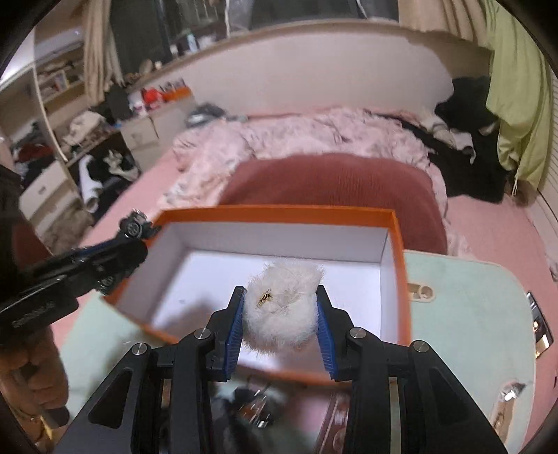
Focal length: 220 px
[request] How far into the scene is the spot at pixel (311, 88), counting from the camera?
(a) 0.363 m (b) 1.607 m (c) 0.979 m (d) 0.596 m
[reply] c
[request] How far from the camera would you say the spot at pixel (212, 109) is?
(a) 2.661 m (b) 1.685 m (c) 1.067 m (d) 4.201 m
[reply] c
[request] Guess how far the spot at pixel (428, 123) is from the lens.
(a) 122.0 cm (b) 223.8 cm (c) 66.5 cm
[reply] c
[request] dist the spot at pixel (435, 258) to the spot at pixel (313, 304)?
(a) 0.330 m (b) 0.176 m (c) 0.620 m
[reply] b
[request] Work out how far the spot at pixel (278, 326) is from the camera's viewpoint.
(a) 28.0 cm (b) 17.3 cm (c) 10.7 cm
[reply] c
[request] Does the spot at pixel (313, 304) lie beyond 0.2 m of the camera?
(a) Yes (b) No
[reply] b
